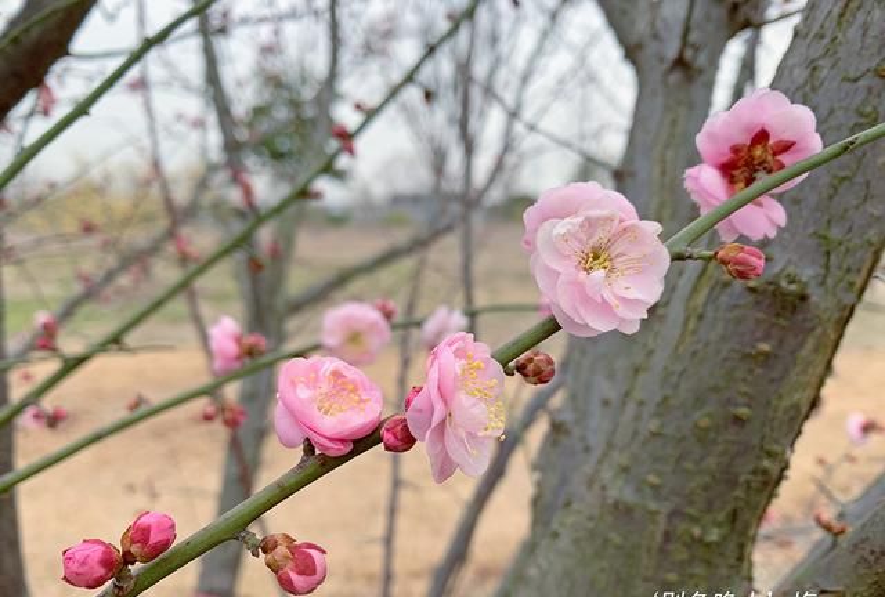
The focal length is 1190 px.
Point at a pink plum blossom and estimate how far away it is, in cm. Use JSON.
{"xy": [751, 159], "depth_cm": 23.2}
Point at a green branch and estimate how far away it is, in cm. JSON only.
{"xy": [291, 488], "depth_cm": 18.4}
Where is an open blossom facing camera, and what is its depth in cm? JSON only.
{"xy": [595, 259], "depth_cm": 20.4}
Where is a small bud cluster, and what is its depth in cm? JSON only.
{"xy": [114, 558], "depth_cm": 18.6}
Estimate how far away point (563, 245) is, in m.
0.202
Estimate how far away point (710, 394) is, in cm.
27.4
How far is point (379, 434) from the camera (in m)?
0.191
